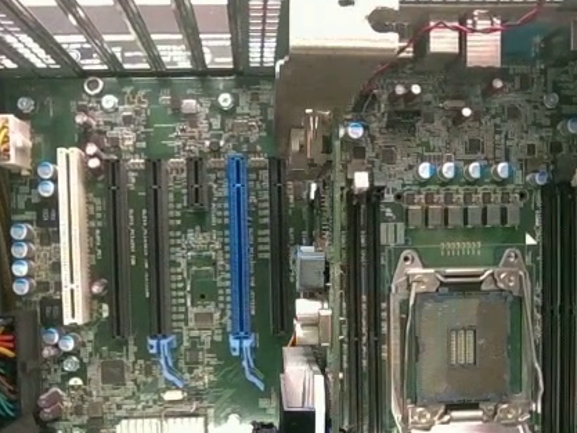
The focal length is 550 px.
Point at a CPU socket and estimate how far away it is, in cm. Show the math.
Pixel: (461, 321)
Edges: (389, 347), (534, 345)
Apparent span = √((534 - 389)² + (347 - 345)²) = 145 px
Physical span ≈ 7.9 cm
Depth = focal length · physical span / apparent span = 550 · 7.9 / 145 = 30.0 cm
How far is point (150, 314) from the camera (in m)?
0.273
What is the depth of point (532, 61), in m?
0.283
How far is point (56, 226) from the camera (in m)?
0.275
